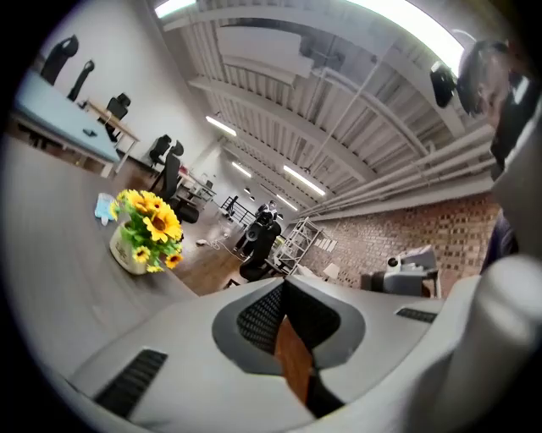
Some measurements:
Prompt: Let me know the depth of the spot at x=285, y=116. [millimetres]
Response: 2028mm.

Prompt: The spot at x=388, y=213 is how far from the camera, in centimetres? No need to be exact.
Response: 178cm.

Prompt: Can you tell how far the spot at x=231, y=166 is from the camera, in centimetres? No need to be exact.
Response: 539cm.

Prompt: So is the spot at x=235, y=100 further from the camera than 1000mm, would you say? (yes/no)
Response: Yes.

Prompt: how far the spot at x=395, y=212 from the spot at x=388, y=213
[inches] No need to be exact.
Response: 6in.

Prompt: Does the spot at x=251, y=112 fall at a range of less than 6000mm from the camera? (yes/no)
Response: Yes.

